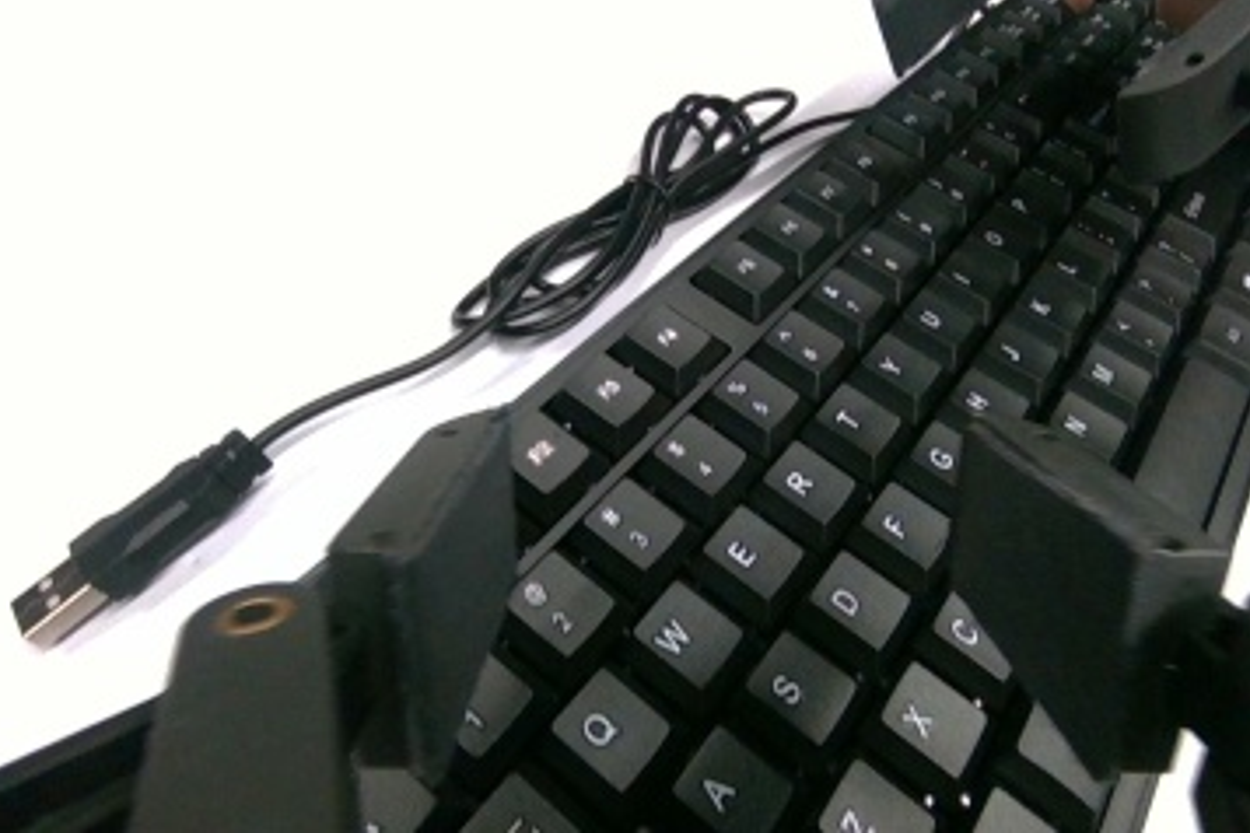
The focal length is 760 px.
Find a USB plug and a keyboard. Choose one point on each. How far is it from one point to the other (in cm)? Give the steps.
USB plug: pixel (124, 547), depth: about 13.3 cm
Keyboard: pixel (747, 680), depth: about 12.0 cm
Gap across the image: about 11.0 cm
Depth gap = 13.3 - 12.0 = 1.3 cm
Straight-line distance = sqrt(gap across the image^2 + depth gap^2) = sqrt(11.0^2 + 1.3^2) = 11.1 cm
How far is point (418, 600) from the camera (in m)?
0.07
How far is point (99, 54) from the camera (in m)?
0.24
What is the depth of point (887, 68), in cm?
27.6
